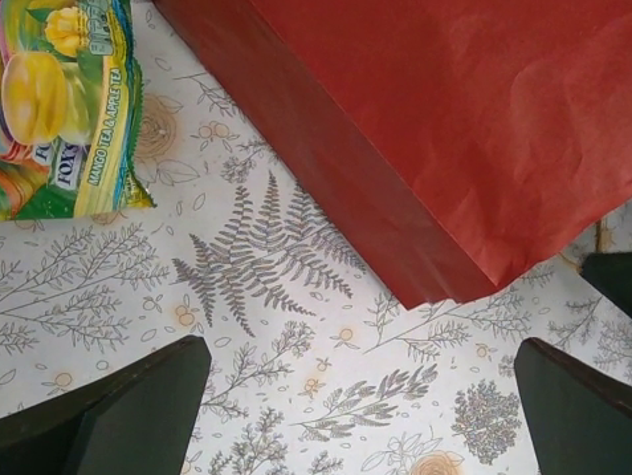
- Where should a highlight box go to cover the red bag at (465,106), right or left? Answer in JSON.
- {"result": "right"}
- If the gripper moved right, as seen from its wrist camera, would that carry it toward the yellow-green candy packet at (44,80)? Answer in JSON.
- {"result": "no"}
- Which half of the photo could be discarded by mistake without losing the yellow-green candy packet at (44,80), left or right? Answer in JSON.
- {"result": "right"}
